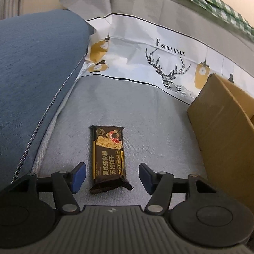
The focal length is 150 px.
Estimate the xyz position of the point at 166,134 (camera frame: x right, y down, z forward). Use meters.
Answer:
(0.078, 0.015, 0.278)

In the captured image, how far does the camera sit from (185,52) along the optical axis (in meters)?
0.47

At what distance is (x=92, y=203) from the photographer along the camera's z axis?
15.8 centimetres

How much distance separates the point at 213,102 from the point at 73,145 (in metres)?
0.28

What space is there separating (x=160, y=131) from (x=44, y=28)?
0.893 ft

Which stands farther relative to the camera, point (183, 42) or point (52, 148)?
point (183, 42)

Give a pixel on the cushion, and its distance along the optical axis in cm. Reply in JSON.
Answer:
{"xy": [137, 117], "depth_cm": 28.6}

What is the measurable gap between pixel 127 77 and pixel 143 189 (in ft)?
0.93

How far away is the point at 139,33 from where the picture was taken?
1.366ft

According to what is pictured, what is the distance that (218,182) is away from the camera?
20.7 centimetres

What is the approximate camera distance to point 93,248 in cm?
3.7

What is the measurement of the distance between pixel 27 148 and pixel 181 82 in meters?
0.49

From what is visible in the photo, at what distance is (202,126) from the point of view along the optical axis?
0.29 meters

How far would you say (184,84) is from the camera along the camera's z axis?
476mm

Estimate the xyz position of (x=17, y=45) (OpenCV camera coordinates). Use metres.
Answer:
(-0.113, -0.089, 0.102)

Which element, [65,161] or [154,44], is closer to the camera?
[65,161]

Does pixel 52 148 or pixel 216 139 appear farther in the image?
pixel 216 139

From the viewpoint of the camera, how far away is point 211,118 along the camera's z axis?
10.53 inches
